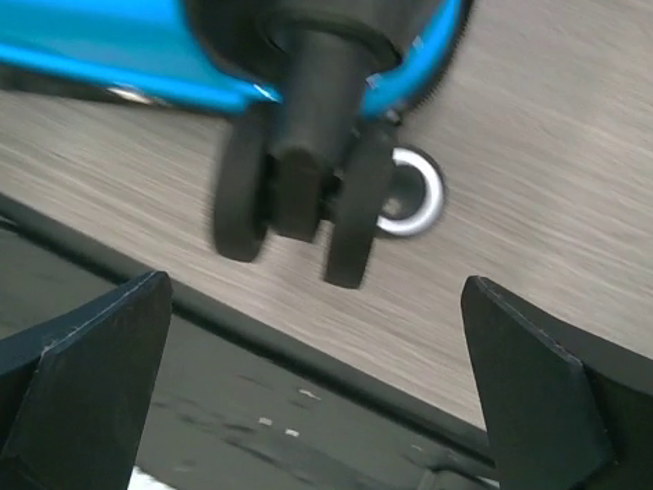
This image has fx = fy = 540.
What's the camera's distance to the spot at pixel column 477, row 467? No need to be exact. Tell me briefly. That's 344 mm.
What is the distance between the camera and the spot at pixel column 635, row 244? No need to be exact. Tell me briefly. The camera is 337 mm from the spot at pixel column 635, row 244.
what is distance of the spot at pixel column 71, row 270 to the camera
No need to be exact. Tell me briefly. 362 mm from the camera.
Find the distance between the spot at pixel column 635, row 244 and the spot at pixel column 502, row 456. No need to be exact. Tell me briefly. It's about 270 mm.
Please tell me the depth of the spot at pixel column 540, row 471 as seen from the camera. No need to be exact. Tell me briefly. Somewhere near 100 mm.
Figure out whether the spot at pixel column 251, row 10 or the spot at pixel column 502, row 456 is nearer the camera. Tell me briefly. The spot at pixel column 502, row 456 is closer to the camera.
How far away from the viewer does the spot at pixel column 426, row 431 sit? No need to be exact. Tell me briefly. It's roughly 350 mm from the lens.
